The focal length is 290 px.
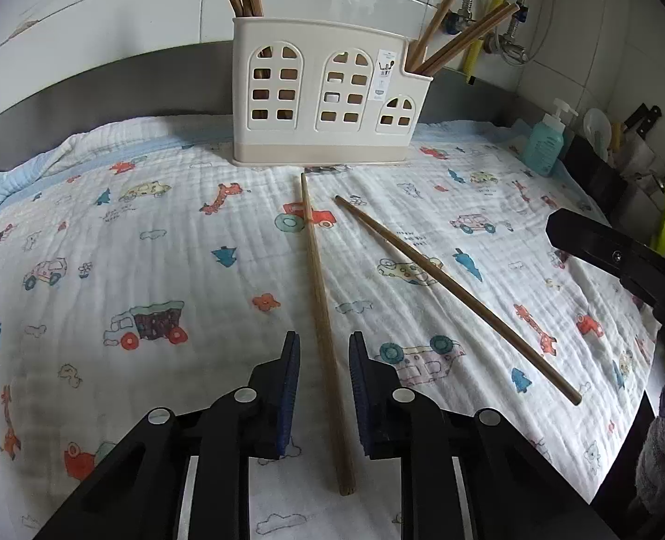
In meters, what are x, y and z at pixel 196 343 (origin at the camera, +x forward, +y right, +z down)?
(0.134, -0.071, 0.039)

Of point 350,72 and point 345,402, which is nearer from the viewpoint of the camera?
point 345,402

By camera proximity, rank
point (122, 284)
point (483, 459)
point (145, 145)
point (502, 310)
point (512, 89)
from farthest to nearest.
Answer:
1. point (512, 89)
2. point (145, 145)
3. point (502, 310)
4. point (122, 284)
5. point (483, 459)

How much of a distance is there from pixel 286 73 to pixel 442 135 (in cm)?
31.1

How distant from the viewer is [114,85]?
212mm

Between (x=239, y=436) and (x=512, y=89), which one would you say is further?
(x=512, y=89)

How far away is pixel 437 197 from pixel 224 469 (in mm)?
281

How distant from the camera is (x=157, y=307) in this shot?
0.467ft

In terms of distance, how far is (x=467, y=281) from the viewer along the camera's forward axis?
0.193 metres

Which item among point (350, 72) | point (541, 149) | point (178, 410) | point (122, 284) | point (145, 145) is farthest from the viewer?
point (541, 149)

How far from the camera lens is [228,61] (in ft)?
0.857

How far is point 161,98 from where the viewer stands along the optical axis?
0.257 m

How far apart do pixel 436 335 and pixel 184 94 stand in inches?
14.48

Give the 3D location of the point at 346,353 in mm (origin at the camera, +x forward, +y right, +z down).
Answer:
(146, 8, 44)

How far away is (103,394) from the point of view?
0.332ft

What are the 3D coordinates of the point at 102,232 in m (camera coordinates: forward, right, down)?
(0.169, -0.178, -0.029)

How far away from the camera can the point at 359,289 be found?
17.6 centimetres

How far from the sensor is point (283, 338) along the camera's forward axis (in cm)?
14.6

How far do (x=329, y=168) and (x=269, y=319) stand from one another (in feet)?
0.562

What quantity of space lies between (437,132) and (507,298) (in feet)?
1.099

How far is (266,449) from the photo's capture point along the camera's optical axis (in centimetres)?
6.3

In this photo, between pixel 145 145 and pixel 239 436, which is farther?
pixel 145 145

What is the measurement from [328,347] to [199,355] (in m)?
0.068
